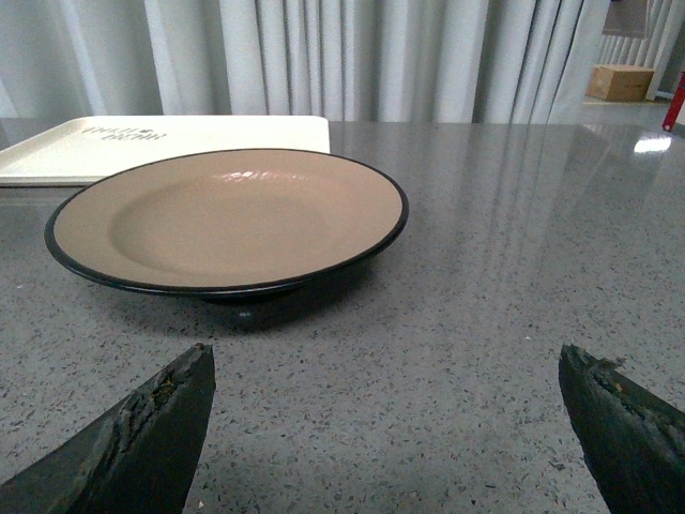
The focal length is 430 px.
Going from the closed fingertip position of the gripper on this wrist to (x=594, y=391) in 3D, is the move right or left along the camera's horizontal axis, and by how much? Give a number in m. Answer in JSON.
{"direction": "right", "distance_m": 0.043}

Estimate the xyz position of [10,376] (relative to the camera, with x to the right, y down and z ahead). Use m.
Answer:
(-0.166, 0.057, 0.210)

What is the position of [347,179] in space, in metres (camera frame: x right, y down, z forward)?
(0.003, -0.065, 0.338)

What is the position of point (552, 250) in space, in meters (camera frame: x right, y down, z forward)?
(0.164, -0.009, 0.332)

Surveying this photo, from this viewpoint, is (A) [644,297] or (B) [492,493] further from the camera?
(A) [644,297]

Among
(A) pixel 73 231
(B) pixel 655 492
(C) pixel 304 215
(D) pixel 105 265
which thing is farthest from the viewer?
(C) pixel 304 215

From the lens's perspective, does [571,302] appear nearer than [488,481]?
No

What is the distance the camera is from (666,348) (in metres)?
0.235

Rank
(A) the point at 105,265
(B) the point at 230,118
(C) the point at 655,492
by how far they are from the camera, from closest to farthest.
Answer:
(C) the point at 655,492 < (A) the point at 105,265 < (B) the point at 230,118

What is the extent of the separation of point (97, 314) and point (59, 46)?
65.2 cm

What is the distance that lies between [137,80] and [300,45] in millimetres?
283

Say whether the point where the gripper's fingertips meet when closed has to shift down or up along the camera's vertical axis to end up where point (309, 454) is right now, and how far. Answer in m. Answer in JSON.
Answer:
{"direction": "down", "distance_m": 0.057}

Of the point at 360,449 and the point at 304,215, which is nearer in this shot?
the point at 360,449

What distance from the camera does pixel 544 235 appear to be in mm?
354

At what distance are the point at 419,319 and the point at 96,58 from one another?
0.685 metres

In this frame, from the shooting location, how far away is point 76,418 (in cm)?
19.0

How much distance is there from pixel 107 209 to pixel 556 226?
35.3 centimetres

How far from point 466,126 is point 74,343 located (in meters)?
0.620

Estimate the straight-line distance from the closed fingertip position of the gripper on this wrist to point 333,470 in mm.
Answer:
93

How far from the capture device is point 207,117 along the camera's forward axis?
2.258 feet

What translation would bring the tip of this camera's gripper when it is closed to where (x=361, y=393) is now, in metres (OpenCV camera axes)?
(0.001, 0.040, 0.104)

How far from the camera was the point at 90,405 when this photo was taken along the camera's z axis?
0.195m

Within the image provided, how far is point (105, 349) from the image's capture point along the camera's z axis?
0.228m

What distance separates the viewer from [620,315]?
0.261 m

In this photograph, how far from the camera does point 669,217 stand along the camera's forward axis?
389mm

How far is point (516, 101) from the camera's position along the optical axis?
69.9cm

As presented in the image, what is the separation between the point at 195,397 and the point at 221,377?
0.425ft
